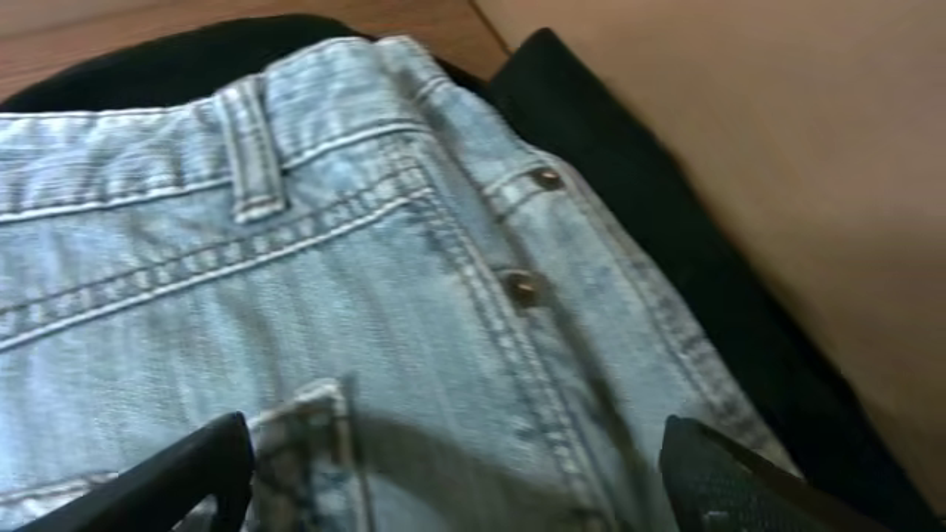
> If a box is put right beside the waistband at pixel <99, 160> on its right-hand side in the picture, is it horizontally closer to the denim at pixel <271, 235> than the waistband at pixel <99, 160> is?
[A] yes
[B] no
A
> If the aim is to nudge the denim at pixel <271, 235> so it ends up nearer the waistband at pixel <99, 160>, should the gripper contact the denim at pixel <271, 235> on its right or left side from the camera's perspective?
[A] right
[B] left
A
